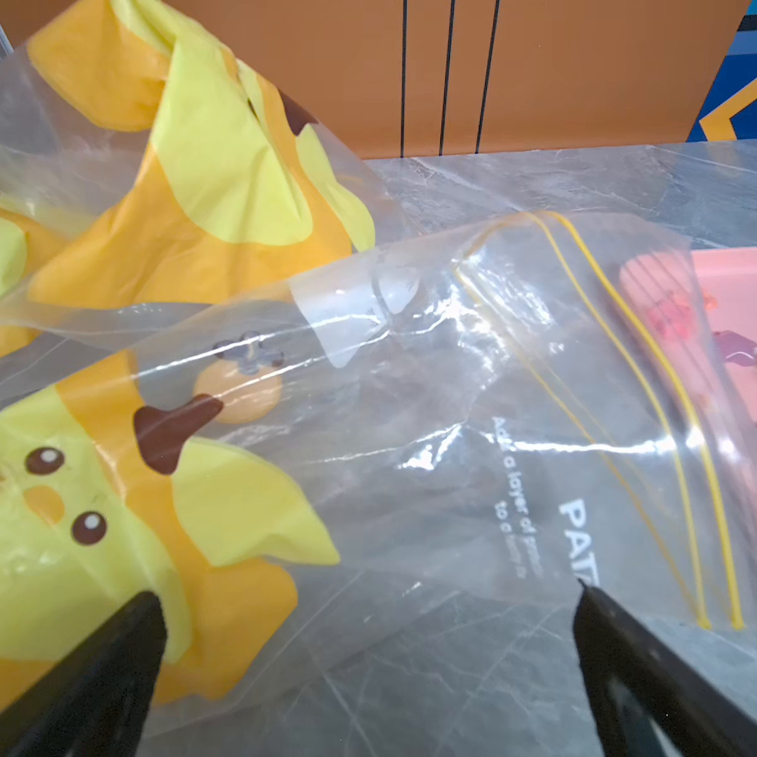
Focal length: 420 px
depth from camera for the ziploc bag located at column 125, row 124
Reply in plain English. Looking through the camera, the ziploc bag located at column 125, row 124 is about 12.1 cm away.
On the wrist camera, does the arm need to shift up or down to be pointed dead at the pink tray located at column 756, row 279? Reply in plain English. From the wrist cam's viewpoint, getting the tool on the pink tray means going up.
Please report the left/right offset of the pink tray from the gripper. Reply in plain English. In the left-right direction, the pink tray is displaced from the claw by 22.9 cm right.
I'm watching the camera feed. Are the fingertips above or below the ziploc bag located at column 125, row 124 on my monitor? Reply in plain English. The fingertips appear below the ziploc bag located at column 125, row 124 in the photo.
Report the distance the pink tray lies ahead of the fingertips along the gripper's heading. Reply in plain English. The approach depth from the fingertips to the pink tray is about 18.5 cm.
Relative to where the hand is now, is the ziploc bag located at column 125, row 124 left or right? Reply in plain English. Horizontally, the ziploc bag located at column 125, row 124 is offset from the gripper to the left.
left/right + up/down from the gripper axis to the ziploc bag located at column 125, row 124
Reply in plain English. The sideways and vertical offset from the gripper's axis to the ziploc bag located at column 125, row 124 is 7.0 cm left and 9.2 cm up.
